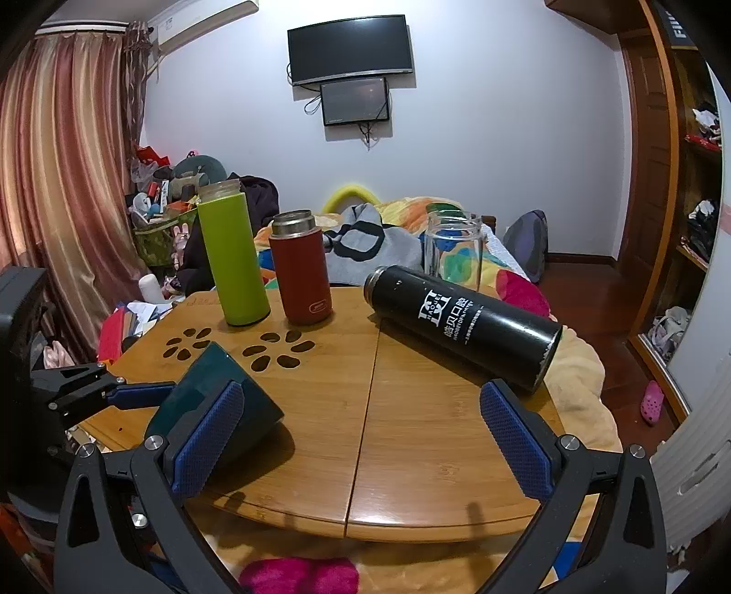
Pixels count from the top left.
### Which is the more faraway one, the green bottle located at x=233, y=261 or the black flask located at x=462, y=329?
The green bottle

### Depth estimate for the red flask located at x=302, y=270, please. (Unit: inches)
Approximately 11.9 inches

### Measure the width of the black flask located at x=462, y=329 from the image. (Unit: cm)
Approximately 5.8 centimetres

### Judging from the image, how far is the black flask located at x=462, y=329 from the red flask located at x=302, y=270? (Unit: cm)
Approximately 17.7 centimetres

